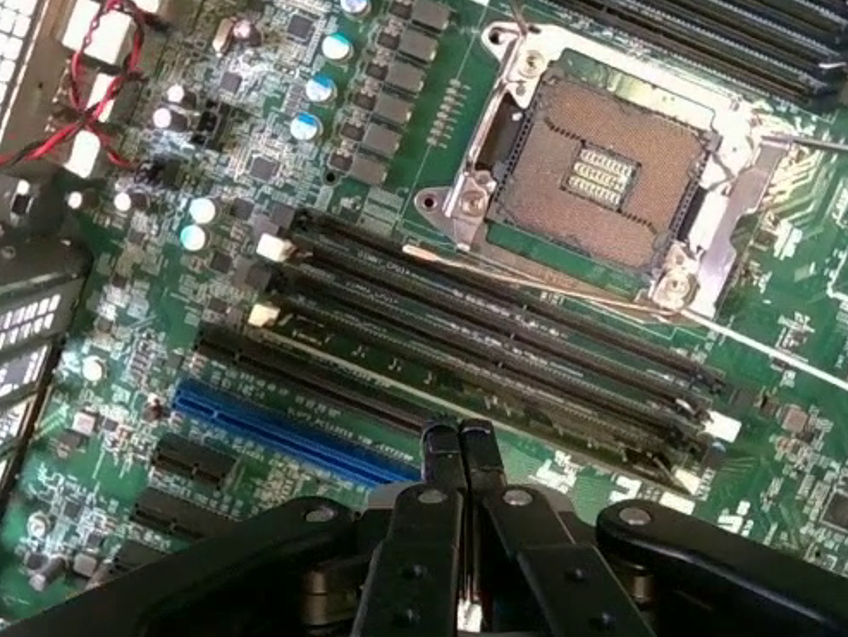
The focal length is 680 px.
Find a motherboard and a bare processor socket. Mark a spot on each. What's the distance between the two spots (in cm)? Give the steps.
Motherboard: pixel (291, 45), depth ~ 21.4 cm
Bare processor socket: pixel (599, 173), depth ~ 21.5 cm
Gap in the image plane ~ 10.6 cm
Depth gap = 21.5 - 21.4 = 0.1 cm
Total distance = sqrt(gap in the image plane**2 + depth gap**2) = sqrt(10.6**2 + 0.1**2) = 10.6 cm
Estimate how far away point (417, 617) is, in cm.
7.3
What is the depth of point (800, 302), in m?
0.22
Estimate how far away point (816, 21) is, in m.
0.21
